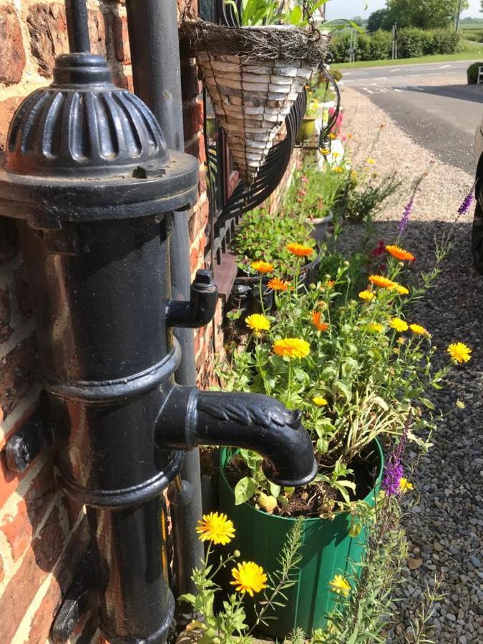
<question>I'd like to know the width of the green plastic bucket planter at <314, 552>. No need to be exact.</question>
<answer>About 349 mm.</answer>
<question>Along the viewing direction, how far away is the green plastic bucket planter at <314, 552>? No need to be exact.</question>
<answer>About 1633 mm.</answer>
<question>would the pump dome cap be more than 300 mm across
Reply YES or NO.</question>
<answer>NO.</answer>
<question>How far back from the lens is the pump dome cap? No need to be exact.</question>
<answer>About 936 mm.</answer>
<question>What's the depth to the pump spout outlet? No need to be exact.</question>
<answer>About 1090 mm.</answer>
